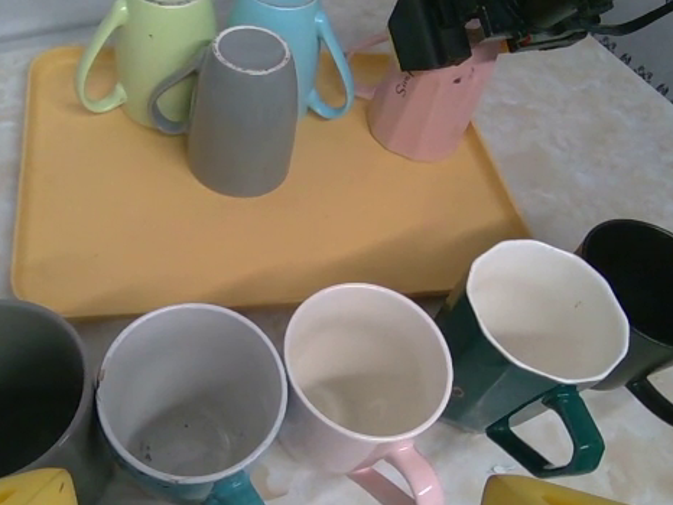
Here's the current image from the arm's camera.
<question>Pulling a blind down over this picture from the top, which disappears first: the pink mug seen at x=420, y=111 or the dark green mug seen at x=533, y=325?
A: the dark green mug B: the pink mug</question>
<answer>B</answer>
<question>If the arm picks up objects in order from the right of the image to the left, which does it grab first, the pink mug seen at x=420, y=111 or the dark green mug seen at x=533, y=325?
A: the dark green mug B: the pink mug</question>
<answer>A</answer>
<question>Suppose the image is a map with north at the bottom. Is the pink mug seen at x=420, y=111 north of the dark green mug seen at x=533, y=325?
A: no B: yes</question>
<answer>A</answer>
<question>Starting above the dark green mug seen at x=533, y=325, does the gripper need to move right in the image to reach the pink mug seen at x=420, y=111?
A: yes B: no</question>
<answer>B</answer>
